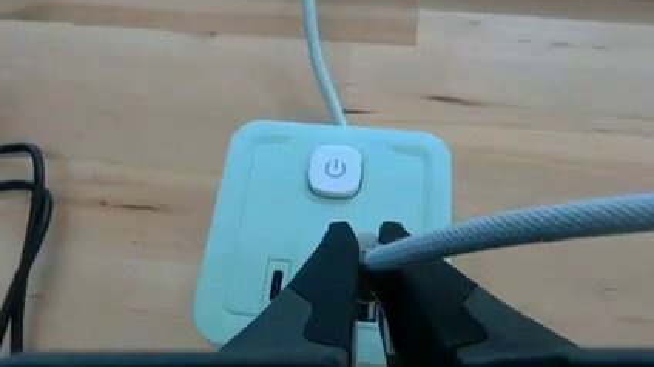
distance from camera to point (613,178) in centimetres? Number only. 22.8
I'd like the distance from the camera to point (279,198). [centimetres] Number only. 14.0
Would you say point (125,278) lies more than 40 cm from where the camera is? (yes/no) no
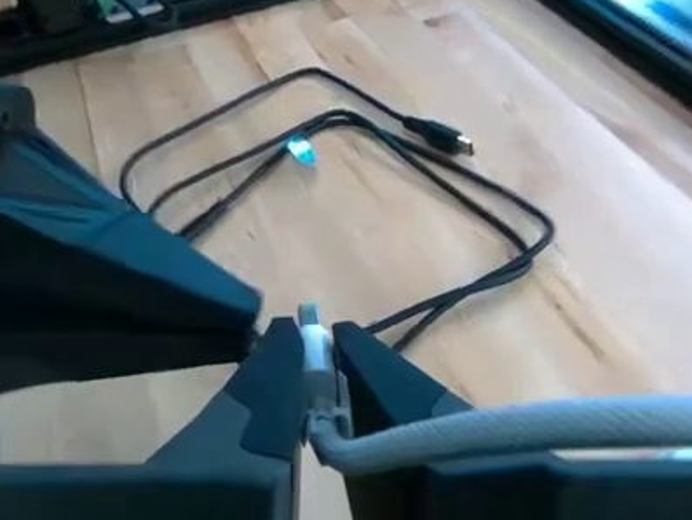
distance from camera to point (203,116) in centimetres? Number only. 37.7
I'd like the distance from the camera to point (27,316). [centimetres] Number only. 10.6
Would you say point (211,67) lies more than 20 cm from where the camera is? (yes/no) yes
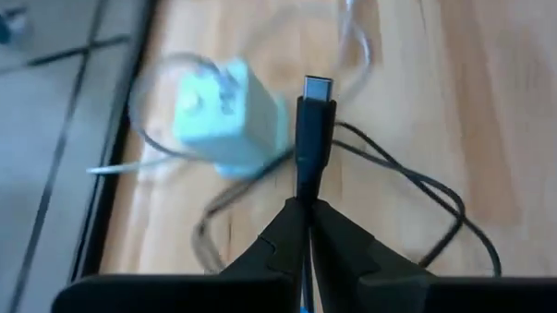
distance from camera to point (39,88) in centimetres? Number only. 214.9
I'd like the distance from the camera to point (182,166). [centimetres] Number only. 34.4
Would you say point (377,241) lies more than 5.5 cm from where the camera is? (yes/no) yes
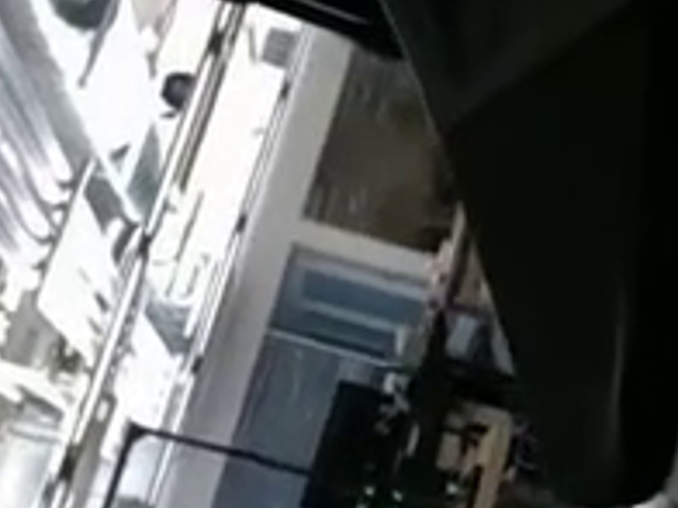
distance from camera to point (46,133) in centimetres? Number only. 456.9
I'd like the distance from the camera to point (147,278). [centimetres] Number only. 491.8
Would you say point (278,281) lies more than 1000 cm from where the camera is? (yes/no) no
